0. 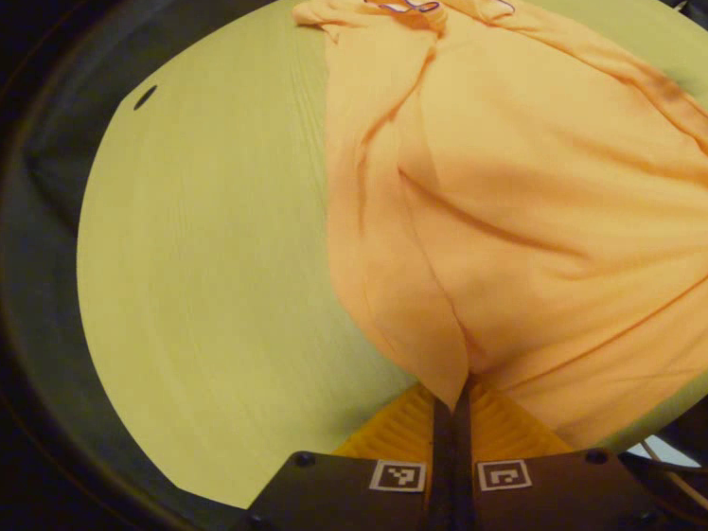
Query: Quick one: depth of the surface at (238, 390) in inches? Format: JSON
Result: {"answer_in": 6.6}
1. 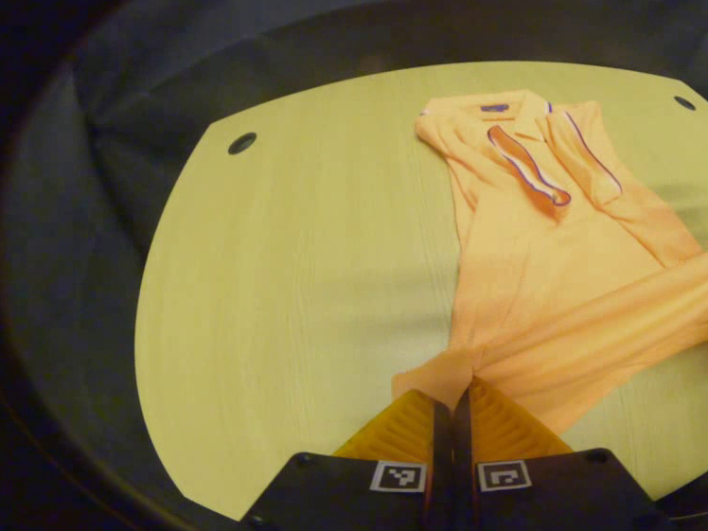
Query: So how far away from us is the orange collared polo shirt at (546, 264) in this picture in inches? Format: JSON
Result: {"answer_in": 8.5}
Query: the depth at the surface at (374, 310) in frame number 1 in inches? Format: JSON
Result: {"answer_in": 10.0}
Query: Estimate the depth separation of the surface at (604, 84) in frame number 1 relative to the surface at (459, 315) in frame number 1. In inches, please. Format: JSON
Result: {"answer_in": 2.8}
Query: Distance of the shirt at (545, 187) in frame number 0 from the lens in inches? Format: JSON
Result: {"answer_in": 5.0}
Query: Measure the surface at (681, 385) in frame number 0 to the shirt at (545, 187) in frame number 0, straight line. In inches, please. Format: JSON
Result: {"answer_in": 7.5}
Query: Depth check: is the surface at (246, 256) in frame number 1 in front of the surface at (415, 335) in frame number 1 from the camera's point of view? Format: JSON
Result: {"answer": false}
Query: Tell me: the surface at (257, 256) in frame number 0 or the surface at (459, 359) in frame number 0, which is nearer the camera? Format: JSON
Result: {"answer": "surface at (459, 359) in frame number 0"}
